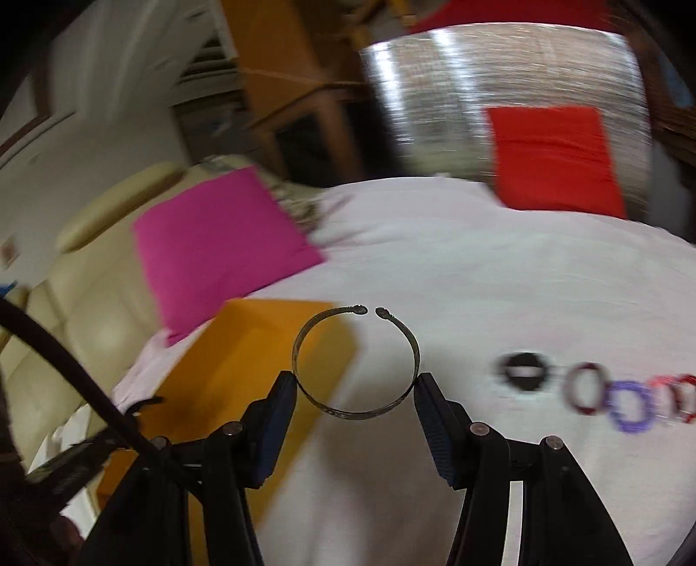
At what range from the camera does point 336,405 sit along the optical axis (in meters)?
0.247

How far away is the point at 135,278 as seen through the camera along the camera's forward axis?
0.510 m

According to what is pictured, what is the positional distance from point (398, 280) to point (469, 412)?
235 mm

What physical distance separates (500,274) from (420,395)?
284 millimetres

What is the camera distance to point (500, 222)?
453 millimetres

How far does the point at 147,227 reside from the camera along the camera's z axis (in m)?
0.490

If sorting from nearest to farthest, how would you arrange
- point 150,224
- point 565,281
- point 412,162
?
point 565,281
point 150,224
point 412,162

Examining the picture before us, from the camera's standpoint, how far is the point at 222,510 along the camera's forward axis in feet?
0.143

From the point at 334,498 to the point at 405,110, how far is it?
105.5 centimetres

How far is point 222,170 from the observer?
2.681 feet

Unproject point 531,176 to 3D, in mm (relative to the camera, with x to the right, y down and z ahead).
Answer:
(469, -340, 523)

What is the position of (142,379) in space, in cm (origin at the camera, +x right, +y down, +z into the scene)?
(-43.5, 15.1, 41.8)

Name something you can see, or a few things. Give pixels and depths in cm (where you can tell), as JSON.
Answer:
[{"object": "red cushion", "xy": [557, 157], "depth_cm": 46.9}, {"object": "orange tray", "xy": [244, 348], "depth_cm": 35.9}, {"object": "open metal bangle", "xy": [300, 335]}, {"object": "silver foil panel", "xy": [479, 70]}]

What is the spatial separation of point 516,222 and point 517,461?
50.5 centimetres

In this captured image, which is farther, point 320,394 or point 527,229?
point 527,229

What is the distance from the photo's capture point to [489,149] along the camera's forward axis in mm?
697

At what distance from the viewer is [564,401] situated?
6.33 inches

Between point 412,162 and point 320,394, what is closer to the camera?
point 320,394
